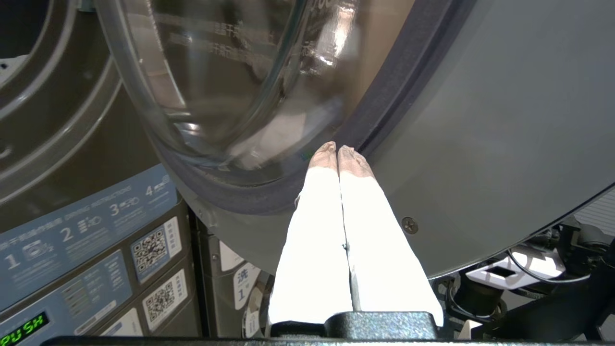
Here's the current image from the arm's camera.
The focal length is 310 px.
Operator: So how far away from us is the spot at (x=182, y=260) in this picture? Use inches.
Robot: It's about 26.8 in away.
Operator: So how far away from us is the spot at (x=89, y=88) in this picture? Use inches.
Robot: It's about 16.5 in away.
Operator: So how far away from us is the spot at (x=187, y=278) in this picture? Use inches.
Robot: It's about 28.0 in away.
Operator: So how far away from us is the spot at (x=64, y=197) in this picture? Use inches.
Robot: It's about 16.3 in away.
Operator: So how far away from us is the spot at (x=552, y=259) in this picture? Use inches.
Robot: It's about 18.3 in away.
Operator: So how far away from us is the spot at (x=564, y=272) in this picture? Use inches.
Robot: It's about 18.0 in away.
